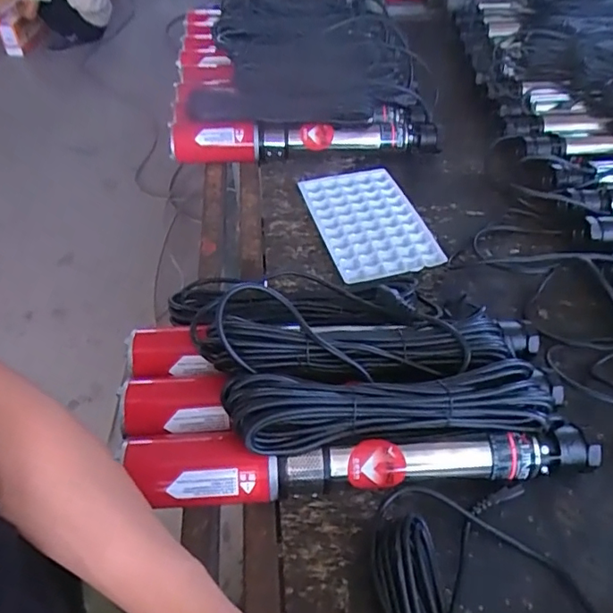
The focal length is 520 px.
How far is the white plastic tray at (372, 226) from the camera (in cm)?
89.1
